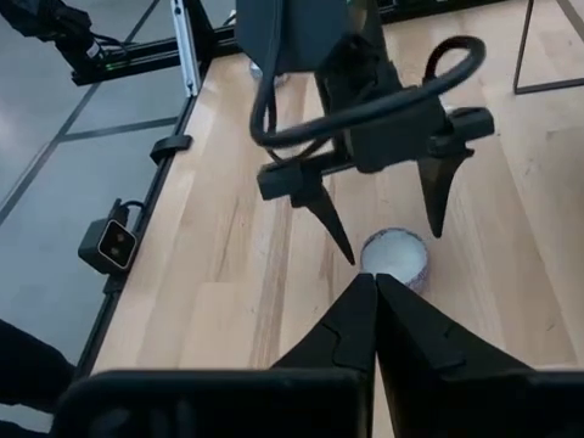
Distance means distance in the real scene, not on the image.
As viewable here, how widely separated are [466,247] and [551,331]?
0.10 metres

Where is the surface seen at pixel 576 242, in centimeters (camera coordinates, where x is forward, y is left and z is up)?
(31.9, -24.9, -2.1)

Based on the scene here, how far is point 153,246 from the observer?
1.545 feet

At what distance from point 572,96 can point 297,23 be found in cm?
39.4

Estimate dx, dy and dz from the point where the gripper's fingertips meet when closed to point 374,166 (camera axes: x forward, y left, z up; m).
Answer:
(0.133, -0.029, 0.052)

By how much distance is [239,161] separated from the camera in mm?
523

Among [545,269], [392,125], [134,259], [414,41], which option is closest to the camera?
[392,125]

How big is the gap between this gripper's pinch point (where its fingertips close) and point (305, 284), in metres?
0.27

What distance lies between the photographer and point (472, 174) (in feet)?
1.31

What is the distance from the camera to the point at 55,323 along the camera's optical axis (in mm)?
1600

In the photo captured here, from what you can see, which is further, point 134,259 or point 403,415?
point 134,259

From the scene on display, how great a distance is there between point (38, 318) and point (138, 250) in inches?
57.73

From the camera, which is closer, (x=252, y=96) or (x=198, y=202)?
(x=198, y=202)

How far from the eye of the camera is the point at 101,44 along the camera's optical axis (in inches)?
30.90

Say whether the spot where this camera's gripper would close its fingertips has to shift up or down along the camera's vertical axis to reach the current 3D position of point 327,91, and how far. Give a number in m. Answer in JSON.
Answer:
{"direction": "up", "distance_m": 0.109}

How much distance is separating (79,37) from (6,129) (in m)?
2.52

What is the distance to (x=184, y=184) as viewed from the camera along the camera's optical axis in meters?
0.53

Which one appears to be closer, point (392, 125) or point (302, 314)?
point (392, 125)

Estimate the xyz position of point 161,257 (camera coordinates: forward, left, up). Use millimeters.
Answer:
(456, 145, -43)

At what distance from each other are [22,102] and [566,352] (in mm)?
3532

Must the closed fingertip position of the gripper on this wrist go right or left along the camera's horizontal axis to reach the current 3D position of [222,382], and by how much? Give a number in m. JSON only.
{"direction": "left", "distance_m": 0.028}

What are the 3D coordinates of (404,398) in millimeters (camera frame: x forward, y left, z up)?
(73, -22, -34)

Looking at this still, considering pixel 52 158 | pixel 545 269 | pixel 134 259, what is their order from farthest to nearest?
pixel 52 158 → pixel 134 259 → pixel 545 269

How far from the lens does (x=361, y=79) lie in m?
0.27

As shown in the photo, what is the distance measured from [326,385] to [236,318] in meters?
0.36

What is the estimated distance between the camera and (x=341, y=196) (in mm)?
434

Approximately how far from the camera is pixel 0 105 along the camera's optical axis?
3028 mm
